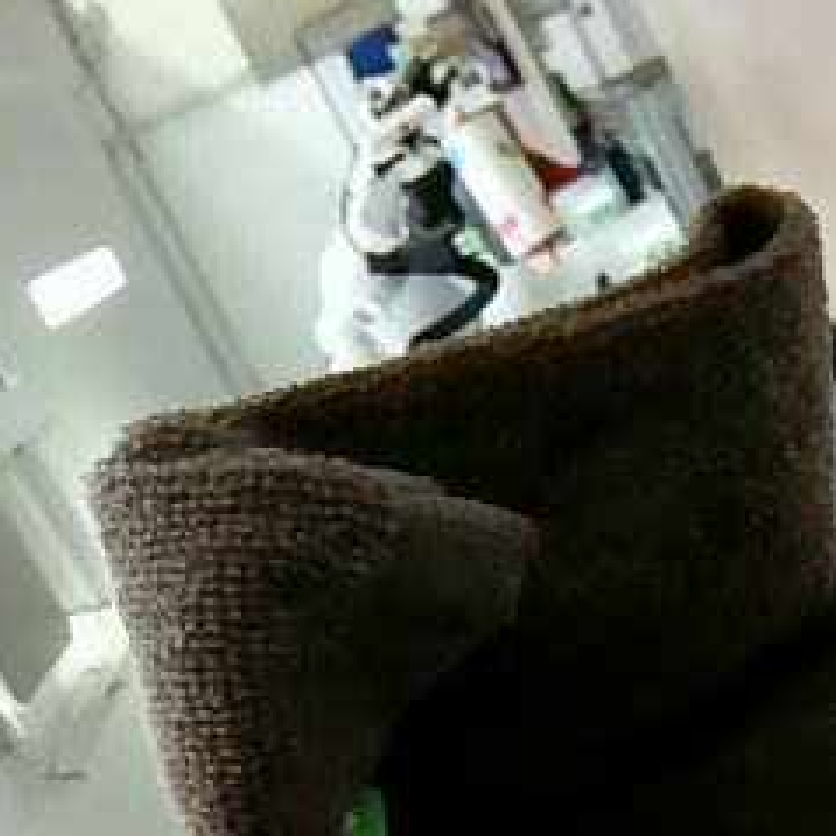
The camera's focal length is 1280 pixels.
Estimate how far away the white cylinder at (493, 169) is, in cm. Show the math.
Physical size: about 10.7 cm
Edges: (468, 121), (537, 251)
Apparent size = sqrt((537 - 468)^2 + (251 - 121)^2) = 147 px
Distance from the camera = focal length * physical size / apparent size = 1280 * 10.7 / 147 = 93.2 cm
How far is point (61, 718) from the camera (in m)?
3.342
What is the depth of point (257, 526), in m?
0.111
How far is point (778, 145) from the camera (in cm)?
77.4
